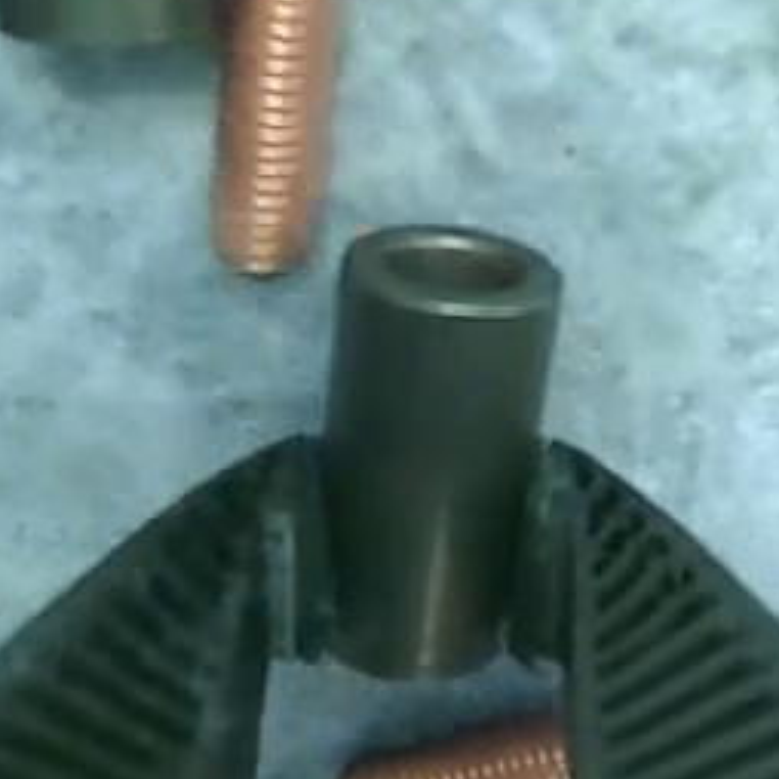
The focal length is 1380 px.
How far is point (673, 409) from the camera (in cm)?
13.0
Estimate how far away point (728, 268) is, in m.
0.125
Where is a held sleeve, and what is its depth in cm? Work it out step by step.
Position in the image: (446, 363)
Endpoints: (401, 675), (457, 228)
Size in the image = √((457 − 401)² + (675 − 228)²) = 450 px
Physical size ≈ 3.7 cm
Distance from the camera = focal length × physical size / size in the image = 1380 × 3.7 / 450 = 11.3 cm
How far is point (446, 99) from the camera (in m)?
0.120
